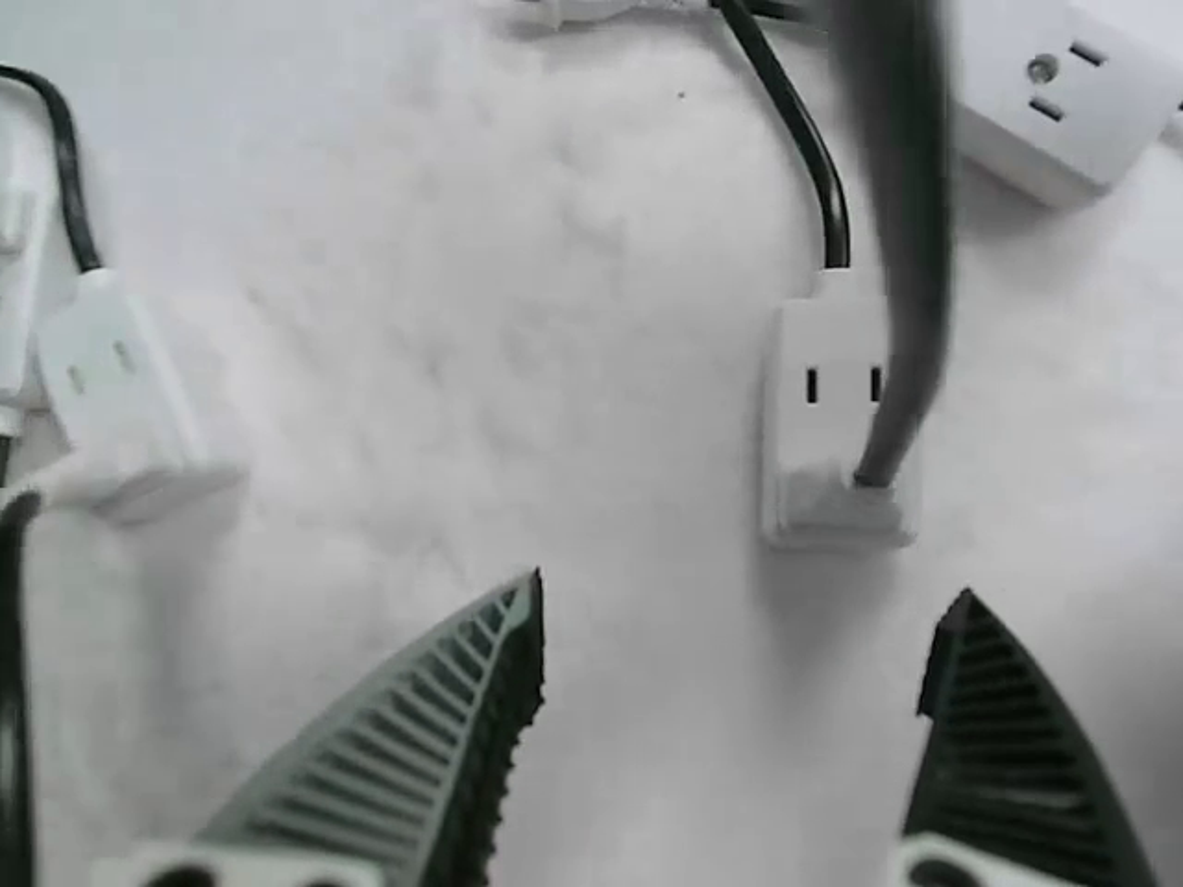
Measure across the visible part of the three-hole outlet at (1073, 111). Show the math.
Real size ~ 4.1 cm
Edges: (953, 48), (1146, 150)
Apparent size = sqrt((1146 - 953)**2 + (150 - 48)**2) = 218 px
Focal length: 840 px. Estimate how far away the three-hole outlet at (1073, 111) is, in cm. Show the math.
Depth = focal length * real size / apparent size = 840 * 4.1 / 218 = 15.8 cm
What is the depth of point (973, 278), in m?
0.167
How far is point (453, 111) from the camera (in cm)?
18.2
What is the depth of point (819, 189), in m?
0.170
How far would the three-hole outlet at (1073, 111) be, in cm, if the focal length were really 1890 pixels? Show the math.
Depth = focal length * real size / apparent size = 1890 * 4.1 / 218 = 35.5 cm
